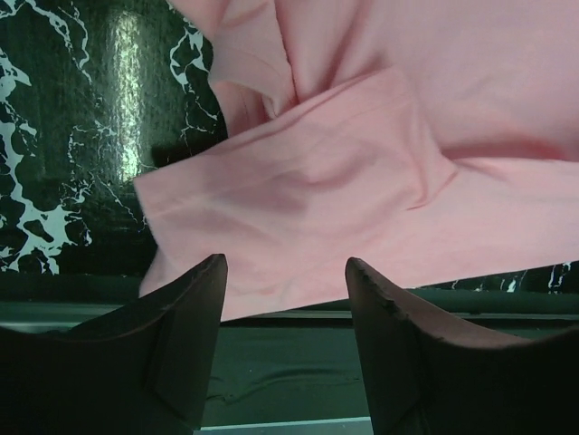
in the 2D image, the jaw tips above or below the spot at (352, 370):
above
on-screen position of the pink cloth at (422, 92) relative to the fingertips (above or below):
above
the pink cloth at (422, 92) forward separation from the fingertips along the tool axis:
11.8 centimeters
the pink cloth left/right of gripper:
right
